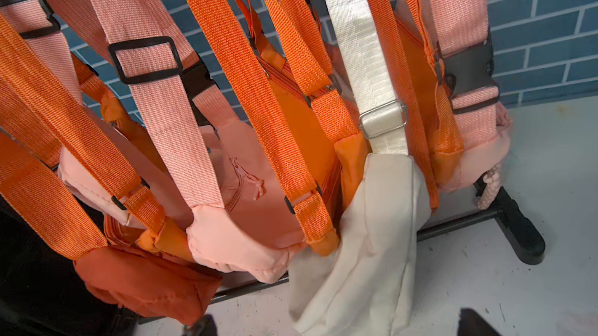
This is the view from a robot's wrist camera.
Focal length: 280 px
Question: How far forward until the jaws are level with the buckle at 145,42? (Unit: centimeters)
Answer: Around 13.6 centimeters forward.

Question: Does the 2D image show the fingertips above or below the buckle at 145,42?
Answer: The fingertips appear below the buckle at 145,42 in the 2D image.

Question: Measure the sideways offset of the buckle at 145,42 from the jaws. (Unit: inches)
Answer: For the buckle at 145,42: 4.8 inches to the left.

